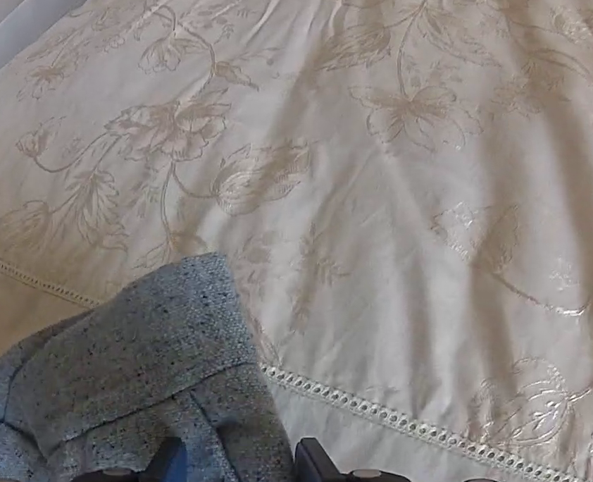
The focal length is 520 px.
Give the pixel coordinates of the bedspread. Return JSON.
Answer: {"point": [437, 141]}
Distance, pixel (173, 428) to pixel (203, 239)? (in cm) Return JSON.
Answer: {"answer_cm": 14.9}
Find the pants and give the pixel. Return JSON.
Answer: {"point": [155, 368]}
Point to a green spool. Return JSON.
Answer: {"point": null}
